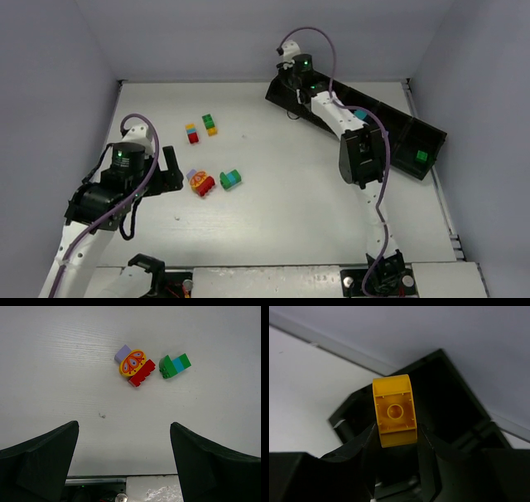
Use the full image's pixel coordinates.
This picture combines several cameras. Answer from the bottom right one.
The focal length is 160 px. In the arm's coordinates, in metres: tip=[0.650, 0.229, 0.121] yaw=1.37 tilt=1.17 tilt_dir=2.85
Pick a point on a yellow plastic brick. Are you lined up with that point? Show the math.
Yellow plastic brick: pixel (394, 410)
Going straight down, the gripper lands at: (398, 425)
Gap right in the image ~ -0.007 m
Gap up in the image ~ 0.011 m
Image right, in the arm's axes = (cos(yaw), sin(yaw)) = (cos(1.37), sin(1.37)) = (0.199, 0.980)
Image up, in the arm's axes = (-sin(yaw), cos(yaw)) = (-0.980, 0.199)
Move = gap right * image right + gap up * image up = -0.007 * (0.199, 0.980) + 0.011 * (-0.980, 0.199) = (-0.012, -0.005) m
Goal = tip + move = (0.650, 0.229) + (-0.012, -0.005) = (0.638, 0.224) m
Length of the move = sqrt((-0.012)**2 + (-0.005)**2) = 0.013 m
Lined up (within 0.02 m)? 0.013 < 0.02, so yes
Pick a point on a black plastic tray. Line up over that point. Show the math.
Black plastic tray: pixel (453, 399)
Going straight down, the gripper lands at: (398, 425)
Gap right in the image ~ 0.095 m
Gap up in the image ~ 0.052 m
Image right, in the arm's axes = (cos(yaw), sin(yaw)) = (cos(1.37), sin(1.37)) = (0.199, 0.980)
Image up, in the arm's axes = (-sin(yaw), cos(yaw)) = (-0.980, 0.199)
Move = gap right * image right + gap up * image up = 0.095 * (0.199, 0.980) + 0.052 * (-0.980, 0.199) = (-0.032, 0.103) m
Goal = tip + move = (0.650, 0.229) + (-0.032, 0.103) = (0.618, 0.332) m
Length of the move = sqrt((-0.032)**2 + 0.103**2) = 0.108 m
Lined up before moving (within 0.02 m)? 0.108 >= 0.02, so no
